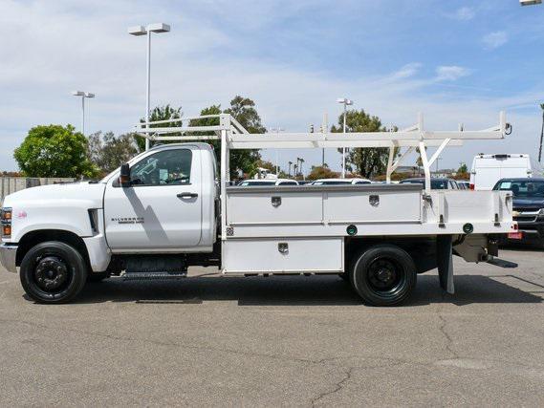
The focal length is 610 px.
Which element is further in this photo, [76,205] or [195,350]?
[76,205]

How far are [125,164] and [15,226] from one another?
171 centimetres

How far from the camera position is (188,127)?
871 cm

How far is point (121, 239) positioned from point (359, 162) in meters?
15.3

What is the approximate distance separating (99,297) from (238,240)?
2.43 m

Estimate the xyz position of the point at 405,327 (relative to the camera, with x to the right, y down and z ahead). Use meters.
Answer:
(1.57, 1.44, 7.19)

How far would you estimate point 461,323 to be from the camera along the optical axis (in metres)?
7.39

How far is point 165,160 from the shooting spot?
8.40 metres

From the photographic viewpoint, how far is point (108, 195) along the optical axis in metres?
8.22

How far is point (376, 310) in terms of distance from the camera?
8.12m

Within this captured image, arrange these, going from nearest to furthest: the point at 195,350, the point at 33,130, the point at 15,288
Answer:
the point at 195,350, the point at 15,288, the point at 33,130

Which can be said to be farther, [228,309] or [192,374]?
[228,309]

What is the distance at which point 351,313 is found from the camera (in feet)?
25.9

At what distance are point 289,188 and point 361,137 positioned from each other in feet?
5.46

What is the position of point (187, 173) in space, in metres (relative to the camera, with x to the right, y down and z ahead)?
(-1.15, -0.42, 8.34)

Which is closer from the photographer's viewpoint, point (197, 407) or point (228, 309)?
point (197, 407)

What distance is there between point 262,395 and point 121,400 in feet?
3.64

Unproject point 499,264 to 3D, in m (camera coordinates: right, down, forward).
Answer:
(3.16, 0.84, 8.56)

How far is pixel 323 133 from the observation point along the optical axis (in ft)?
28.6

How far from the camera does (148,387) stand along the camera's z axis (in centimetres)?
507

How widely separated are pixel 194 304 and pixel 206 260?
0.64 metres

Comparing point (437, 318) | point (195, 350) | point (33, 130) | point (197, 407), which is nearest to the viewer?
point (197, 407)

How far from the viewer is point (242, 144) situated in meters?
8.75
